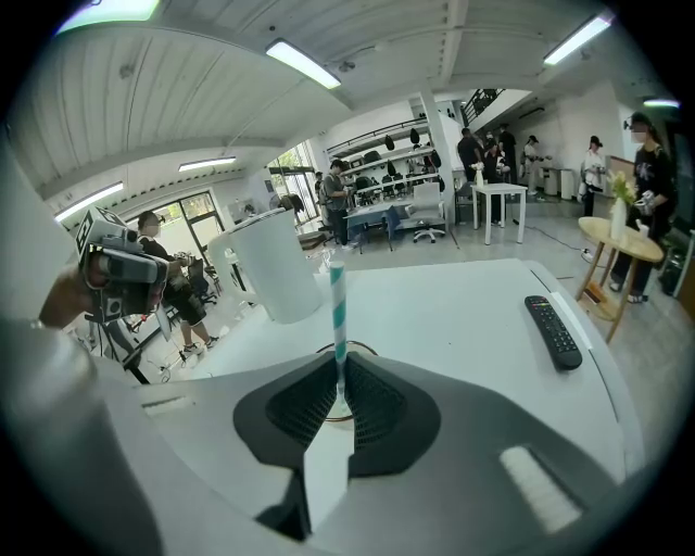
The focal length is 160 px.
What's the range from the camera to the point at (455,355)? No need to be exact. 19 centimetres
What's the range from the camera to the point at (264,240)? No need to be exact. 29 centimetres
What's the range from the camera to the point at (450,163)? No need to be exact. 234 centimetres
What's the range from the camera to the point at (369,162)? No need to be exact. 265 centimetres
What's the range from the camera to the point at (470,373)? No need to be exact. 16 centimetres
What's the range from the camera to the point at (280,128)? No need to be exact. 275 centimetres
